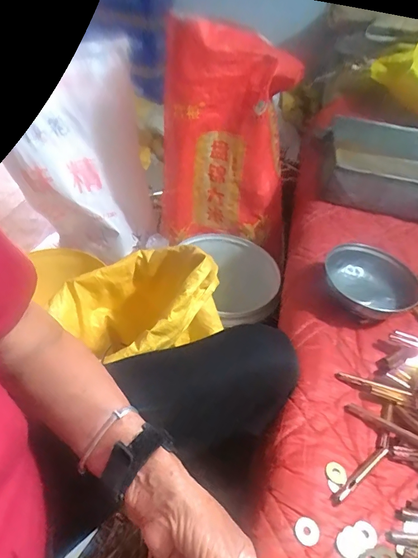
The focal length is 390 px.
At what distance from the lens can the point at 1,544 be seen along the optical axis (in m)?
0.29

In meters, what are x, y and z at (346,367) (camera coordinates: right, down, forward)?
(0.184, 0.118, 0.525)

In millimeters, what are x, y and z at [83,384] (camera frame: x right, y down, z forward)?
(-120, 101, 374)

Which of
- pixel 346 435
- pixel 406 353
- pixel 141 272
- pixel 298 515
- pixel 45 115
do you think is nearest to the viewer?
pixel 298 515

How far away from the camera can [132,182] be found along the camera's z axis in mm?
1138

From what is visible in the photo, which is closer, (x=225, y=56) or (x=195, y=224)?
(x=225, y=56)

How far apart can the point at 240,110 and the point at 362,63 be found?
1303 mm

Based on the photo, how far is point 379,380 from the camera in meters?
0.51

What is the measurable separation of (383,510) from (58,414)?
0.34 metres

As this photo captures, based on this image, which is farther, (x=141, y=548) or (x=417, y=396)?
(x=141, y=548)

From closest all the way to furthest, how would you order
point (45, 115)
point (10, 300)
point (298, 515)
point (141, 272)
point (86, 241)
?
point (10, 300) → point (298, 515) → point (141, 272) → point (45, 115) → point (86, 241)

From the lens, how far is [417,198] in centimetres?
82.0

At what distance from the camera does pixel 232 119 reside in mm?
871

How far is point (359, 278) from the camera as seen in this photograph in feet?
2.15

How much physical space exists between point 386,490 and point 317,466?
7.6 cm

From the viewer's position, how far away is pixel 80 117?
3.262 ft

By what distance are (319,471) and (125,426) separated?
21.8 cm

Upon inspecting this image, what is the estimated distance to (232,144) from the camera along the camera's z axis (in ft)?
2.95

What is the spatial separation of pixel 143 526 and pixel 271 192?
0.84 metres

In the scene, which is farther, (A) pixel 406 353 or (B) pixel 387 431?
(A) pixel 406 353

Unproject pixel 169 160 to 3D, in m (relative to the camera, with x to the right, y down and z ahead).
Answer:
(-0.098, -0.292, 0.965)

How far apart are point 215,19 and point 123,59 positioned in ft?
0.97

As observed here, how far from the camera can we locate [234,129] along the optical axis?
2.893 feet
